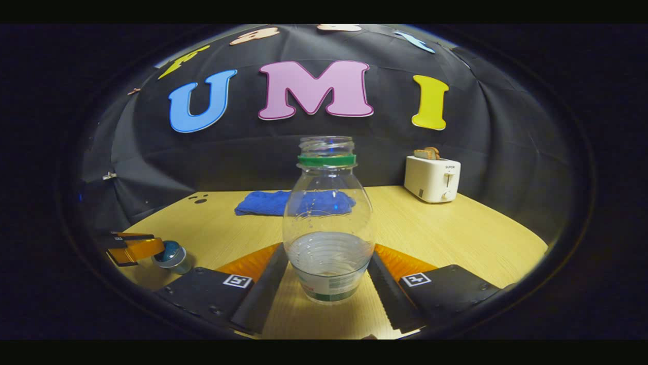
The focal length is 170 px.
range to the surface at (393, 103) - 21.9 inches.
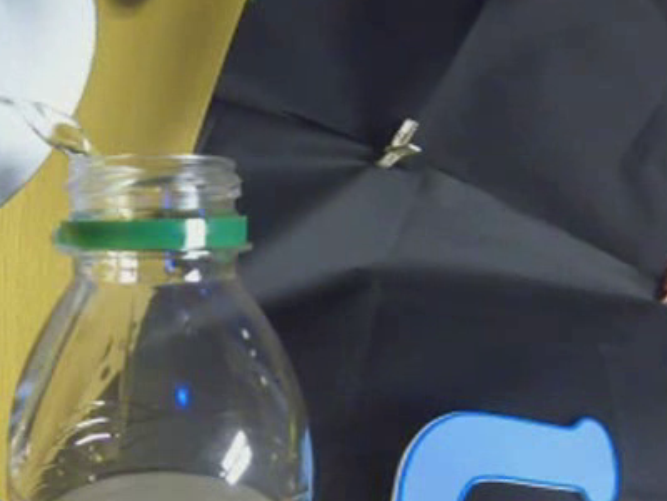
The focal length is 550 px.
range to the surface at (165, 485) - 3.3 inches.
